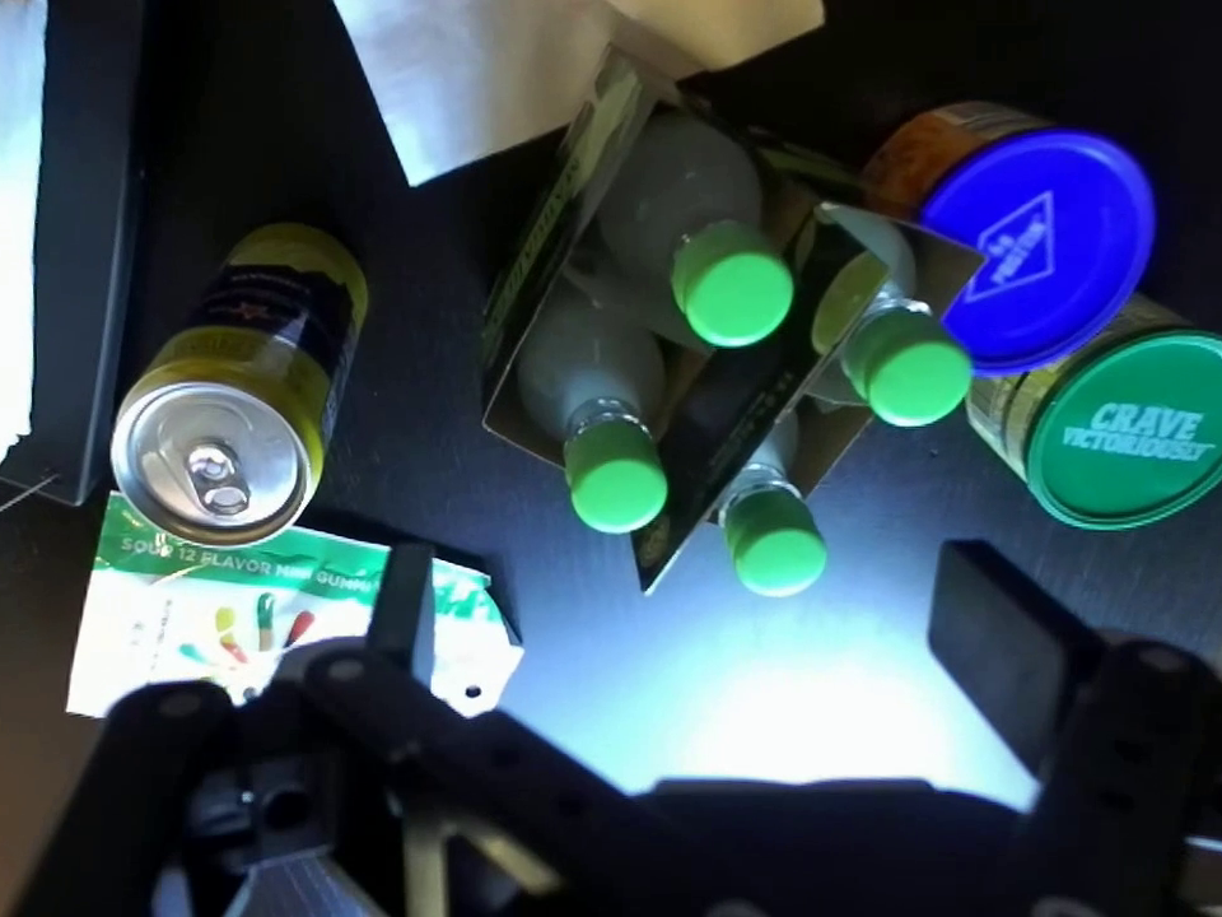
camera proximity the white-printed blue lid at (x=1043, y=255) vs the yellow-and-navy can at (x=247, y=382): yellow-and-navy can
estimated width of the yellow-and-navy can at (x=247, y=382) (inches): 2
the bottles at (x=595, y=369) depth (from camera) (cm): 28
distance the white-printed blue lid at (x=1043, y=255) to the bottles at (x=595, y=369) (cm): 17
